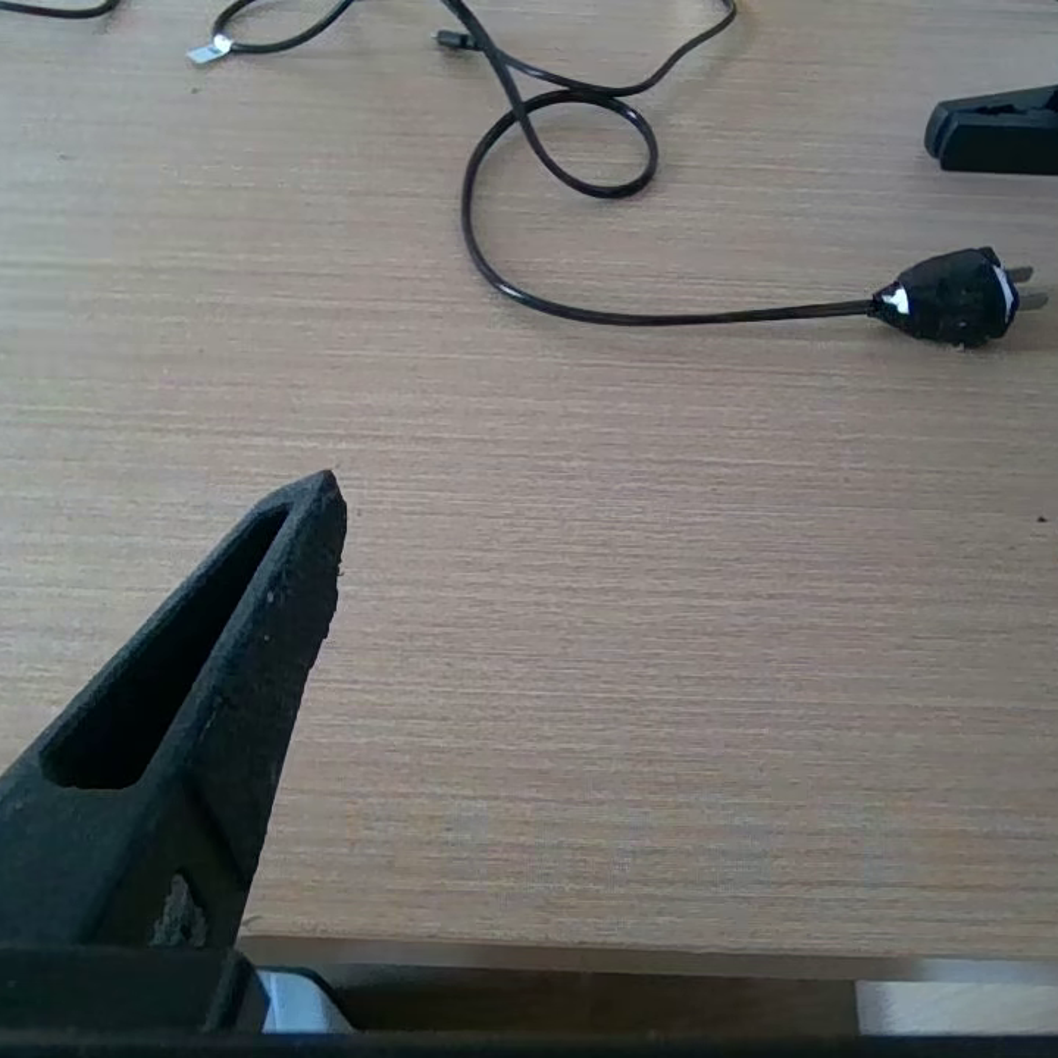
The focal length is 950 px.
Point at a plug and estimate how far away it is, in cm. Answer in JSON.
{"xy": [952, 303], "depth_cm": 34.5}
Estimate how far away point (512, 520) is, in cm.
30.7
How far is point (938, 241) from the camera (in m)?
0.385
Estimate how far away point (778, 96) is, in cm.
42.3
